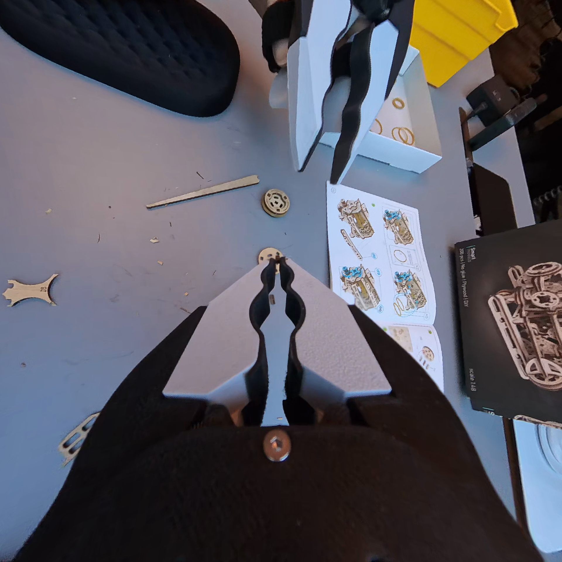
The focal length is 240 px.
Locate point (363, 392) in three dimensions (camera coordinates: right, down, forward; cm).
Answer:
(2.2, 3.0, 6.4)

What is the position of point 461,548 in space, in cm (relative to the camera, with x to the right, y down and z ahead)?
(2.9, 4.3, 3.8)

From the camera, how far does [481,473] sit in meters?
0.049

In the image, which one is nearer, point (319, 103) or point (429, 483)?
point (429, 483)

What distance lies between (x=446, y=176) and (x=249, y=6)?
1.136ft

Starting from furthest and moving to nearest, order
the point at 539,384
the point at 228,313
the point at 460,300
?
the point at 460,300 > the point at 539,384 > the point at 228,313

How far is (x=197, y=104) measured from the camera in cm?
21.7

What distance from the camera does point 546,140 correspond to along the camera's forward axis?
5.135 feet

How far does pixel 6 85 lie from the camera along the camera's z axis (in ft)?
0.569

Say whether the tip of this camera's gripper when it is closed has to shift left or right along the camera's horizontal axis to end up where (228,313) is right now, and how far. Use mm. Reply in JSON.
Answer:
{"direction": "left", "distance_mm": 19}

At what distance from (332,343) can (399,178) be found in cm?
31.9

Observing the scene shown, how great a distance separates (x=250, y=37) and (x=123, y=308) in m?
0.331

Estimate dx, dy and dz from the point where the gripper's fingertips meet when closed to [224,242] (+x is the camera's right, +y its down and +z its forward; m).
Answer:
(-0.049, -0.021, 0.055)

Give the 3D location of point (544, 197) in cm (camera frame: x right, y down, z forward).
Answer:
(142.7, -45.1, 127.8)

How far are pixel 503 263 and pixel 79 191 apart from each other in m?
0.413

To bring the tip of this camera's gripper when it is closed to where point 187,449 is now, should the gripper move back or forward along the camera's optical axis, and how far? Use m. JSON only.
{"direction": "back", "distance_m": 0.104}

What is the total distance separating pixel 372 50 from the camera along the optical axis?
152mm

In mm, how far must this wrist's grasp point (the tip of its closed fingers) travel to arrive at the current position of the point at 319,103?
97

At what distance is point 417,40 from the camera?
0.338 m

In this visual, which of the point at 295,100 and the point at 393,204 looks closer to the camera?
the point at 295,100

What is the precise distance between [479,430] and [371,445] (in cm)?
32.6

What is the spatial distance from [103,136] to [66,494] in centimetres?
23.7

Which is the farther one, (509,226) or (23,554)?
(509,226)

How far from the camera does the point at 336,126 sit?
184 millimetres

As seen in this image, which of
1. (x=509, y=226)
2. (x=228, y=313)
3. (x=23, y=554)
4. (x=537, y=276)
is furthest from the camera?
(x=509, y=226)

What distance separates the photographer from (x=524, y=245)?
0.255 metres

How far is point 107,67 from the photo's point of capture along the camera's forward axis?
0.191 metres
